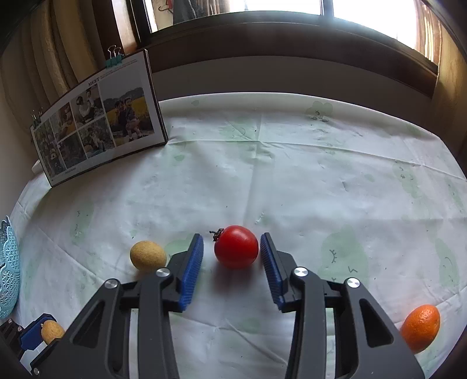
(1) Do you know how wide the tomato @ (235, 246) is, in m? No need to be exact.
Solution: Approx. 0.03 m
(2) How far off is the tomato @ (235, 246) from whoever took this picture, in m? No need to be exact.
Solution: Approx. 0.11 m
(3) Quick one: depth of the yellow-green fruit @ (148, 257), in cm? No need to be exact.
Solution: Approx. 11 cm
